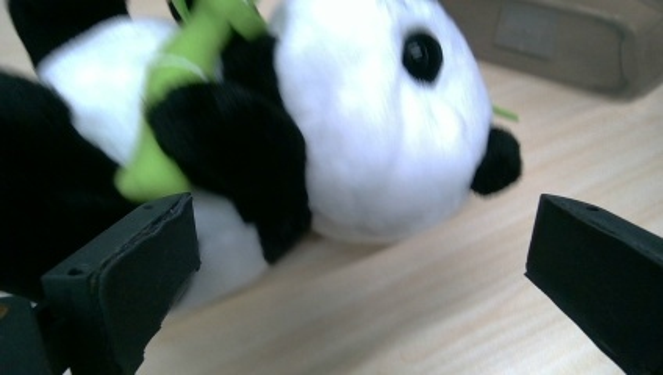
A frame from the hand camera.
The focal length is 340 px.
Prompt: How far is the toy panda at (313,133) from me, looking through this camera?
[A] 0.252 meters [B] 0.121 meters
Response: [B]

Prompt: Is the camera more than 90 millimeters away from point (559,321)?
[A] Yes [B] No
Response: [A]

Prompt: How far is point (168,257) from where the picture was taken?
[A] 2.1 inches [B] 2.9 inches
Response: [B]

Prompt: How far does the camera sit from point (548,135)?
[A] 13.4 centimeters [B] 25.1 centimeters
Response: [B]

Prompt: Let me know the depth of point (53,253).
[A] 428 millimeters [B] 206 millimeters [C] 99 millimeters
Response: [C]

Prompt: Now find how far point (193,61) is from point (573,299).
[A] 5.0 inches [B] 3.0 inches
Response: [A]

